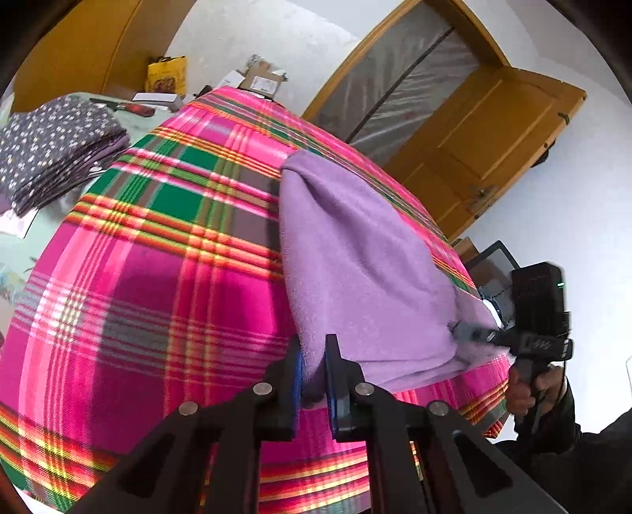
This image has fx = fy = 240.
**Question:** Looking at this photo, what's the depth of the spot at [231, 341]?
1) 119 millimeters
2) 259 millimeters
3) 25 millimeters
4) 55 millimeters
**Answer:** 1)

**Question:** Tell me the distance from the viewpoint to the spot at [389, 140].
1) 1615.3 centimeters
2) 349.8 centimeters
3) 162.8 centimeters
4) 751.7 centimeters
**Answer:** 3)

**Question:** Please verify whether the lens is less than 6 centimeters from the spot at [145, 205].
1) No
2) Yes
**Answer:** 1)

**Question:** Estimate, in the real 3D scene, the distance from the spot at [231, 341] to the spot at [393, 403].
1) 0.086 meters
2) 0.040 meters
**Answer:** 1)

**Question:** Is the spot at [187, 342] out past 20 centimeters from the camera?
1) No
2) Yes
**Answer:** 1)

